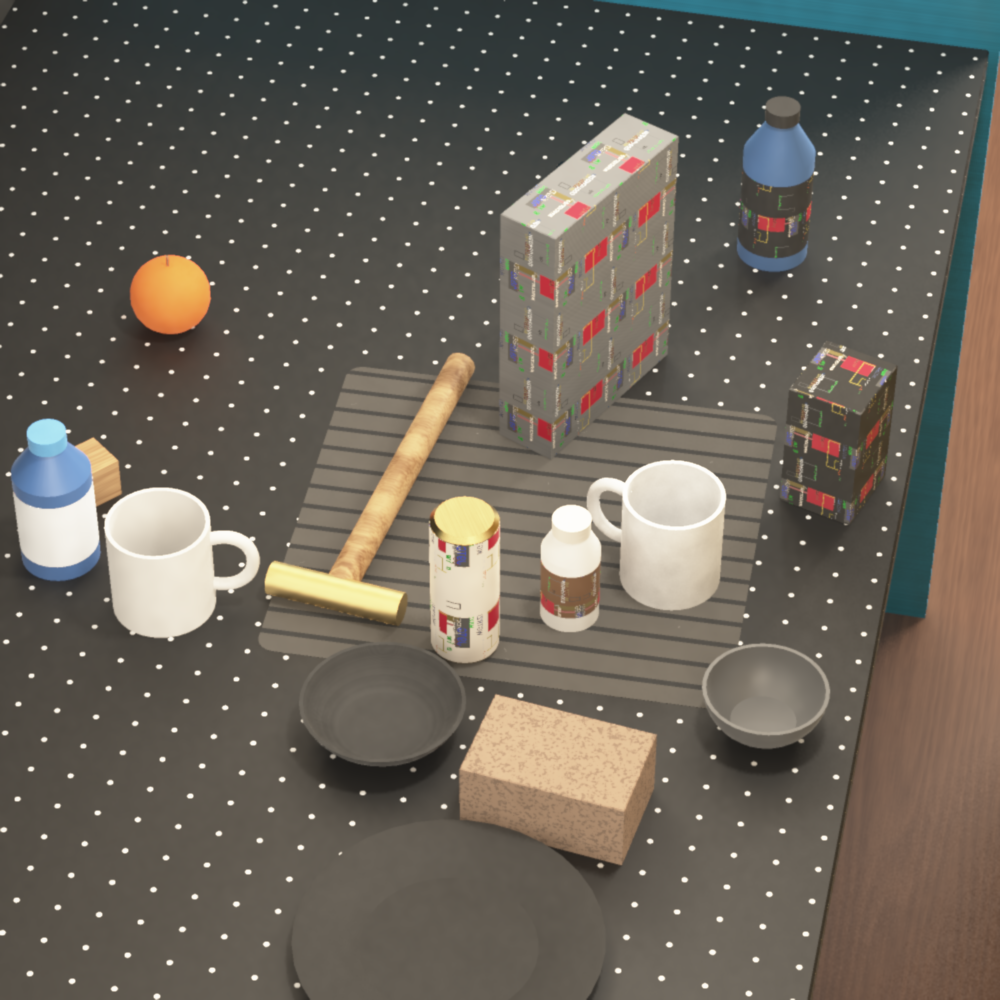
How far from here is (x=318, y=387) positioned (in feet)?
8.898

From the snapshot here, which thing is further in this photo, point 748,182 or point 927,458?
point 927,458

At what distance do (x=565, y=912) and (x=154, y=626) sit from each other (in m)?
0.427

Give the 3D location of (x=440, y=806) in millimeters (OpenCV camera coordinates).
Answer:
(-44, 227, 2360)

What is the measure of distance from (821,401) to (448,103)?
0.656 meters

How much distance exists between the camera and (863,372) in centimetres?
254.4

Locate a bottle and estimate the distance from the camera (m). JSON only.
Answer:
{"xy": [776, 190], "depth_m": 2.771}

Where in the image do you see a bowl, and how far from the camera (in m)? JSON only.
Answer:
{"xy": [765, 694], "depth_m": 2.439}

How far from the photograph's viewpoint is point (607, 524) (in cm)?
254.5

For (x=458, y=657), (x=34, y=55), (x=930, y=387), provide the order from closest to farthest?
(x=458, y=657)
(x=34, y=55)
(x=930, y=387)

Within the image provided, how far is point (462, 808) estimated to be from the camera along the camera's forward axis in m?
2.335

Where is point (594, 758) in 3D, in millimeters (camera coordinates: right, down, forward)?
(69, 188, 2315)

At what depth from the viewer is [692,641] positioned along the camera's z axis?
2.488 m

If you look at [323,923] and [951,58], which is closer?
[323,923]

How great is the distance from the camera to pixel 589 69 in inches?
120.51

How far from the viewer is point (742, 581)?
99.93 inches

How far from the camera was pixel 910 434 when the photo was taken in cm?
267.0

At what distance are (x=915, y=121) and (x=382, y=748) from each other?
942mm

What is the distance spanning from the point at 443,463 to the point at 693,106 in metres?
0.558
